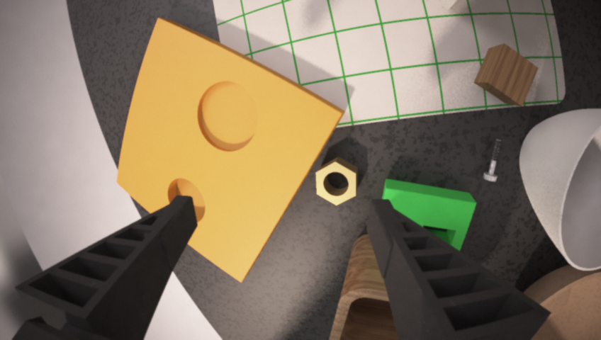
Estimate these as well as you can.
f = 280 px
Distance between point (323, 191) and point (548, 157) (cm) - 13.6 cm
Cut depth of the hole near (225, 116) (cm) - 0.5 cm
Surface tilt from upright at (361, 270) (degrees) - 0 deg
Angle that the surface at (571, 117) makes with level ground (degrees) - 82 deg
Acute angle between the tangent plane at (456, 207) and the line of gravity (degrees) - 90 deg
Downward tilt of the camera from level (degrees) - 66 deg
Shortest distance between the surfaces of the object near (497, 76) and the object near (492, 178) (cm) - 2.4 cm
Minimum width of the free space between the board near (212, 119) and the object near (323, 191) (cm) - 0.5 cm
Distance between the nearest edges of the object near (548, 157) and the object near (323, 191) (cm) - 10.7 cm
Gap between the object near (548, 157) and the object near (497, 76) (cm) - 1.9 cm
